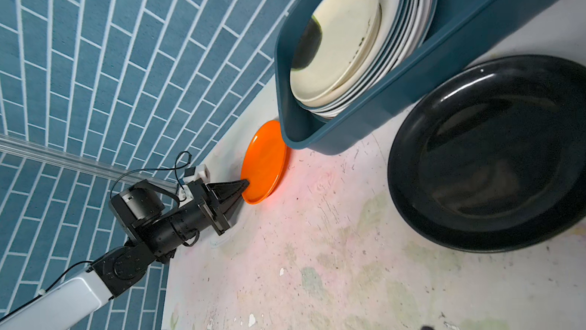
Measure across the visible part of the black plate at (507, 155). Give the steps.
Physical size ≈ 14.2 cm
Edge pixels: (464, 71), (551, 236)
Size in pixels = √((551 - 464)² + (236 - 71)²) = 187 px
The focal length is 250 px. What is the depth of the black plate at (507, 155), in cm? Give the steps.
Distance from the camera = focal length · physical size / size in pixels = 250 · 14.2 / 187 = 19.0 cm
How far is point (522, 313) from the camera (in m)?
0.177
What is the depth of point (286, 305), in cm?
35.8
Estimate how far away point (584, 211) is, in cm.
15.4
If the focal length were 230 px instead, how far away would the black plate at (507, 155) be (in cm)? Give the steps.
Distance from the camera = focal length · physical size / size in pixels = 230 · 14.2 / 187 = 17.5 cm
